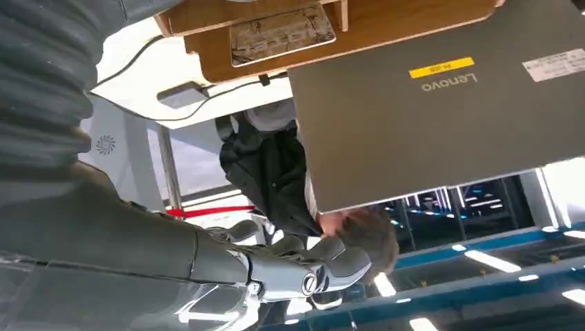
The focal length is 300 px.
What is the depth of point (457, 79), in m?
0.34
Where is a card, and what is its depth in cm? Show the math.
Position in the image: (279, 33)
Endpoints: (229, 48), (329, 21)
Size in pixels = √((329 − 229)² + (48 − 21)²) = 104 px
True size ≈ 5.5 cm
Distance from the camera = focal length × true size / size in pixels = 300 × 5.5 / 104 = 15.9 cm
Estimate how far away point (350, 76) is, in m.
0.37
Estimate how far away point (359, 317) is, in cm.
381.2
